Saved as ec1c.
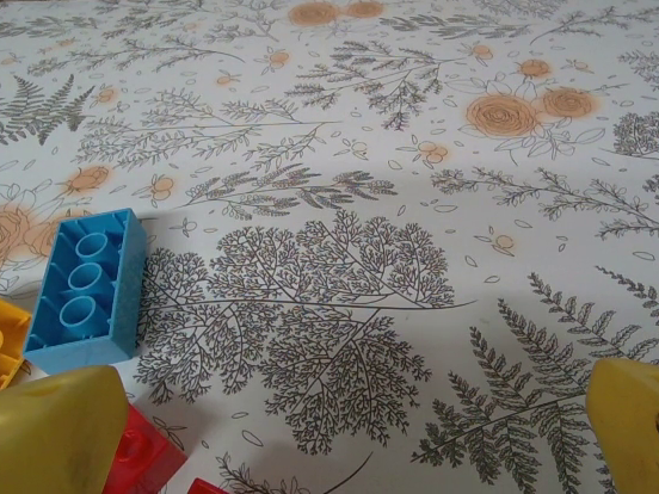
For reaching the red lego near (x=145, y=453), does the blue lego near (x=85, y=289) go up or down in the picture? Down.
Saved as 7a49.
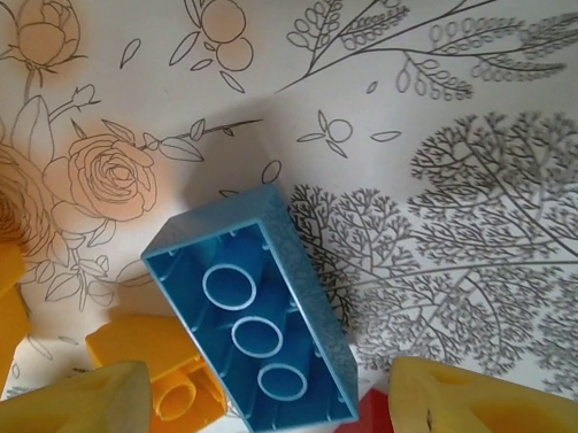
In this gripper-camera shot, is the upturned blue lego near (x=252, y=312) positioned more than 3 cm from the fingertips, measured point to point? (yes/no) No.
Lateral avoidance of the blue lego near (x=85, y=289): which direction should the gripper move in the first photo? Right.
